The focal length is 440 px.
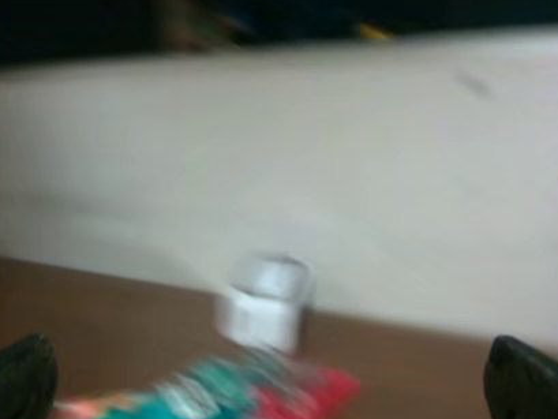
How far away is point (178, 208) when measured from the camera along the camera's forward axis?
0.776 metres

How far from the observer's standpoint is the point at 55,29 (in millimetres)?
857

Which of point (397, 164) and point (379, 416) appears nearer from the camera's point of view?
point (379, 416)

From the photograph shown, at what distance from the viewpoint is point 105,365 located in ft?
1.791

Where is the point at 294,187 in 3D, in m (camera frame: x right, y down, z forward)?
(0.023, -0.034, 0.685)

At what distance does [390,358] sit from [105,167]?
59.3 cm

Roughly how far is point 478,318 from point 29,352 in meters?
0.637

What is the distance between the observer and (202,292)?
2.537ft

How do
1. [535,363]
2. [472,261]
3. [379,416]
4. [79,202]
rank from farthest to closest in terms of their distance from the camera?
1. [79,202]
2. [472,261]
3. [379,416]
4. [535,363]

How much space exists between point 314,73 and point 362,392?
0.426 metres

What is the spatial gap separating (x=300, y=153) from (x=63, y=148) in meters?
0.491

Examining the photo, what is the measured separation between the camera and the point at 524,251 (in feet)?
1.904

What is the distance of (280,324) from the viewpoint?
0.576 m

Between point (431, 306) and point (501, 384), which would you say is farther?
point (431, 306)

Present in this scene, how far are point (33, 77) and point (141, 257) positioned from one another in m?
0.411

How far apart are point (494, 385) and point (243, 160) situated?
633 mm

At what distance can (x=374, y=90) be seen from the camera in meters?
0.611

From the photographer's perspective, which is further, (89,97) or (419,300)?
(89,97)

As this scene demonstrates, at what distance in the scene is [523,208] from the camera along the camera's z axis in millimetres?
570

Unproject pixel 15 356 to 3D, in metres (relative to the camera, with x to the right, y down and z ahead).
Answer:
(-0.048, 0.027, 0.080)

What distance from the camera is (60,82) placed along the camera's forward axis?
819 millimetres

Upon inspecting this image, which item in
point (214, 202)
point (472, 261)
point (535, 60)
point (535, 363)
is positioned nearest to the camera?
point (535, 363)

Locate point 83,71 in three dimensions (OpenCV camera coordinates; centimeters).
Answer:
(-35.8, -25.3, 79.2)
